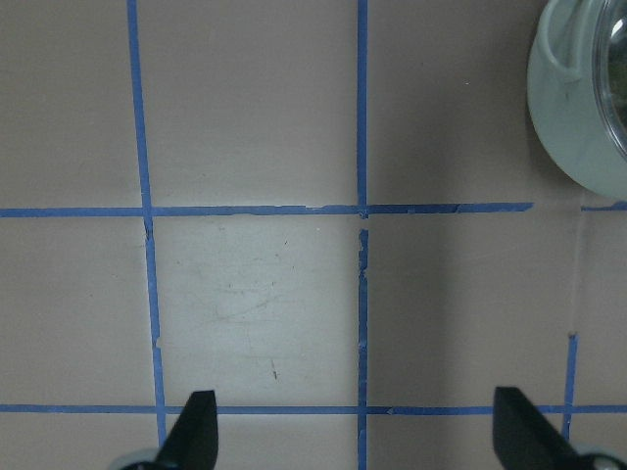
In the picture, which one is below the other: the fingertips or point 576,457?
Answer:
point 576,457
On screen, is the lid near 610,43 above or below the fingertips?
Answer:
above
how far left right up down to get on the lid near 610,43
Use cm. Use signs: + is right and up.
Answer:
(+21.6, +18.6)
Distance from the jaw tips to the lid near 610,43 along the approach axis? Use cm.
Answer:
21.7
